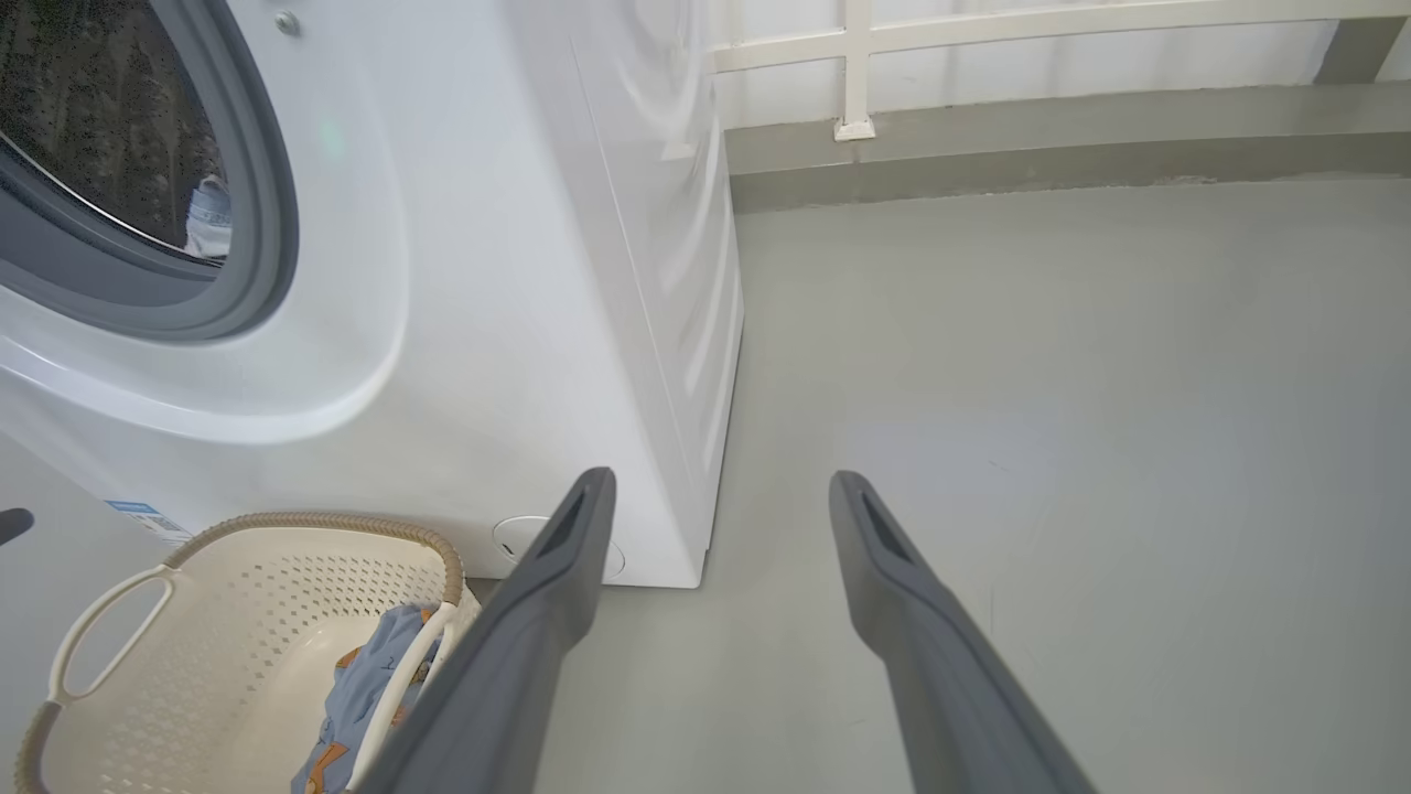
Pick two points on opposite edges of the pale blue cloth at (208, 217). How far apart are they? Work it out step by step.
Physical span ≈ 6.0 cm
Endpoints: (207, 258), (211, 176)
Span in pixels = sqrt((211 - 207)^2 + (258 - 176)^2) = 82 px
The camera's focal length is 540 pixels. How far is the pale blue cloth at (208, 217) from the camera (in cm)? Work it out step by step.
Depth = focal length * physical span / span in pixels = 540 * 6.0 / 82 = 39.5 cm
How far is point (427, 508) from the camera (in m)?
0.42
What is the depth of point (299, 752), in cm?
44.0
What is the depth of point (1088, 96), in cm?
94.5
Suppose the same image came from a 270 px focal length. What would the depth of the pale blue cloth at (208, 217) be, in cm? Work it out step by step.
Depth = focal length * physical span / span in pixels = 270 * 6.0 / 82 = 19.8 cm
